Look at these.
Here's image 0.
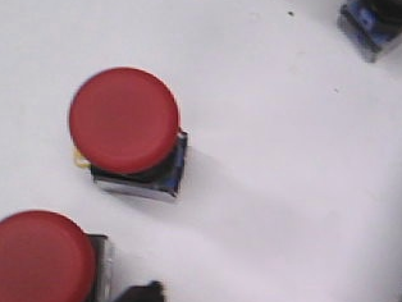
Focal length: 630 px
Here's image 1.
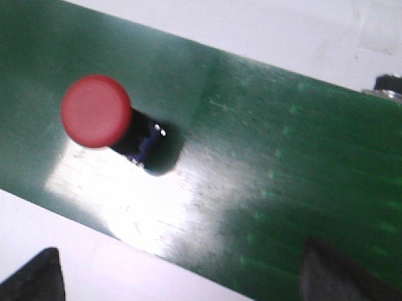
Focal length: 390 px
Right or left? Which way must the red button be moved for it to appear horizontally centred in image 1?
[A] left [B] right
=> B
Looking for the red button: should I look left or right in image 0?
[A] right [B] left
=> B
